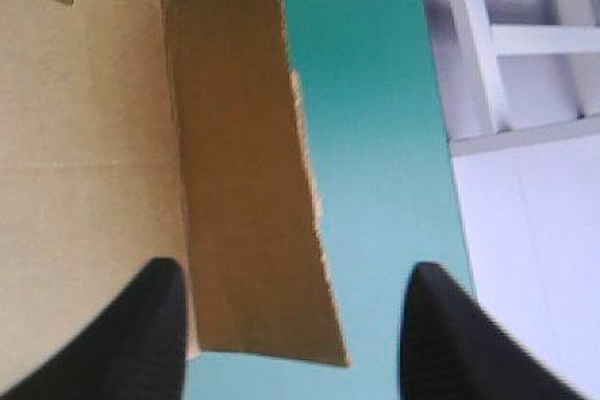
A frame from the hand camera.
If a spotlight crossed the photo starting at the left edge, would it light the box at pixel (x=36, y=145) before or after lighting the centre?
before
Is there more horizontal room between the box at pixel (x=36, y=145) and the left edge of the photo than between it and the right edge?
no
